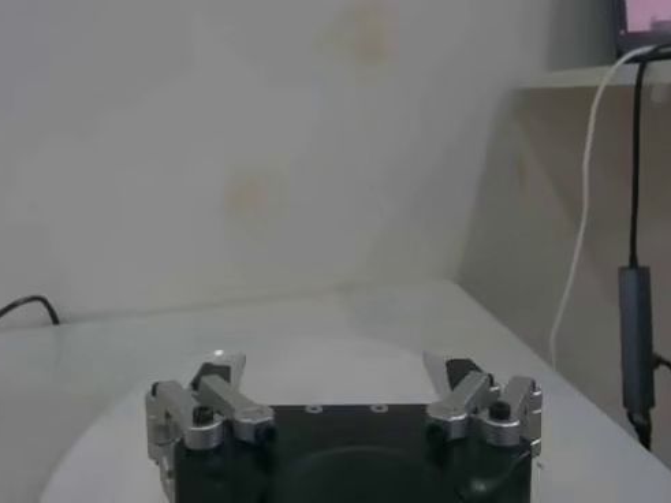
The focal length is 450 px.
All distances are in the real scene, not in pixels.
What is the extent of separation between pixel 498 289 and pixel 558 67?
309mm

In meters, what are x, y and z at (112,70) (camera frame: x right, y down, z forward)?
(-0.251, -0.203, 0.496)

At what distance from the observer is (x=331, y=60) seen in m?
0.540

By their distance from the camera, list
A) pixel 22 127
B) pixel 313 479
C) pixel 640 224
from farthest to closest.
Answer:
pixel 640 224 > pixel 22 127 > pixel 313 479

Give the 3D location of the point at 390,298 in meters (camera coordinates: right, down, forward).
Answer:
(0.070, 0.062, 0.589)

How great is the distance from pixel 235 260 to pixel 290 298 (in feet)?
0.290

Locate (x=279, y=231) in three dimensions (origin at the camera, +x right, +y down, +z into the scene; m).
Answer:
(-0.074, -0.026, 0.587)

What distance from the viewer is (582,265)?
0.693 m

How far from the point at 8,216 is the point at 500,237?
64.1 centimetres

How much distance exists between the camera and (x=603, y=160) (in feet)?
2.112

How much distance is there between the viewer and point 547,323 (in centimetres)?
71.3

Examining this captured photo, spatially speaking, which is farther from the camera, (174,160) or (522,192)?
(522,192)

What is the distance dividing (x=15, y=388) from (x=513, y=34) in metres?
0.694

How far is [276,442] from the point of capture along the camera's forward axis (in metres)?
0.145

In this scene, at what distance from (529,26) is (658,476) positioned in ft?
1.672

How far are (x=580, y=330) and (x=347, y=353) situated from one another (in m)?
0.472

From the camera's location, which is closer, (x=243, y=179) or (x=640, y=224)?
(x=243, y=179)

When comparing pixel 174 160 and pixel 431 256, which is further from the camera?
pixel 431 256

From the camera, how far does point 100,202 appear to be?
0.533 metres

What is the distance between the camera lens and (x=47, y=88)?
0.488 m

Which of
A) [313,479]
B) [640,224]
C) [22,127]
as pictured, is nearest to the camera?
[313,479]

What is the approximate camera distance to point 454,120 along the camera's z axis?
0.592 m

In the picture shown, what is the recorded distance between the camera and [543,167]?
0.635 meters
